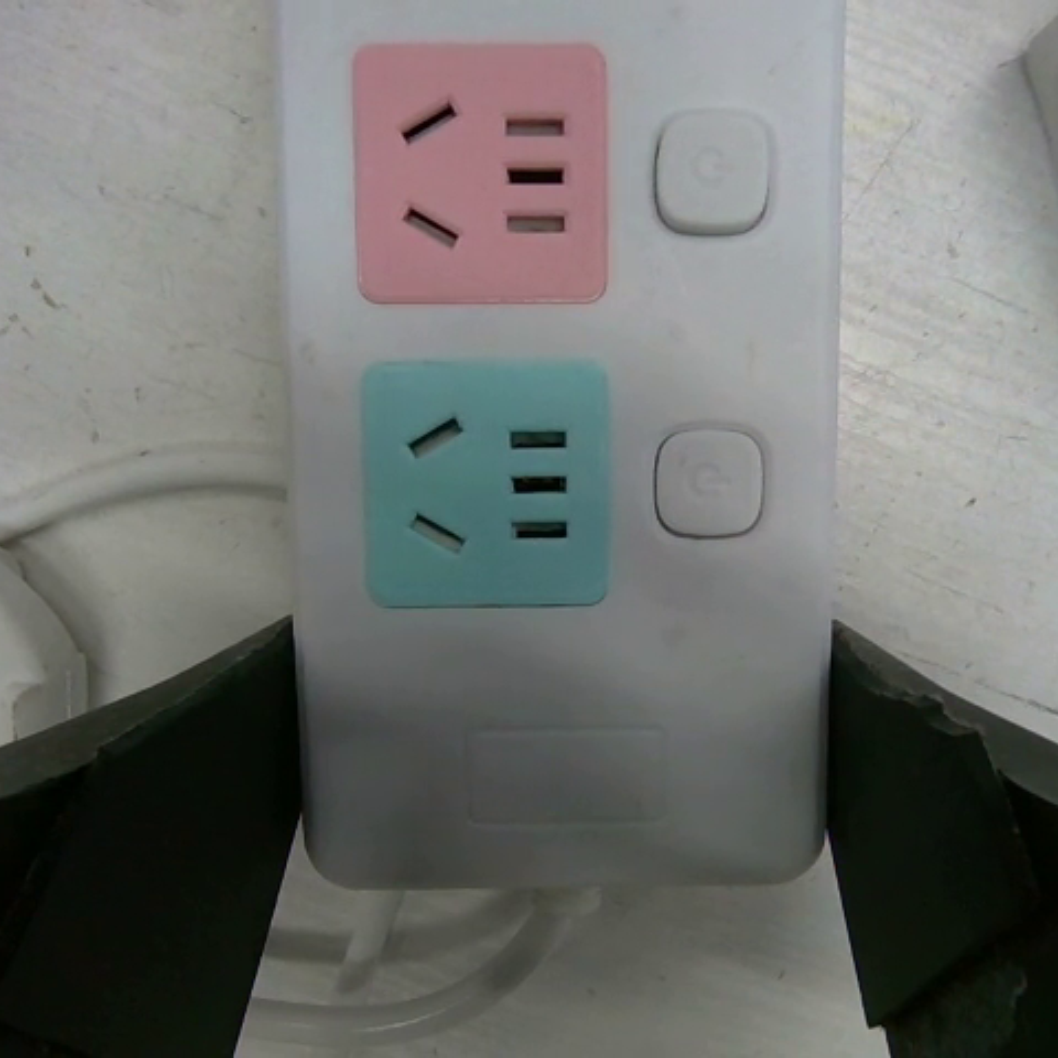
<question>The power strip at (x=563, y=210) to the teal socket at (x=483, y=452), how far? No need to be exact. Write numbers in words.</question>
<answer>Three centimetres.</answer>
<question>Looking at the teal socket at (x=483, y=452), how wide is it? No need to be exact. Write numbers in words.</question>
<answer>Three centimetres.</answer>
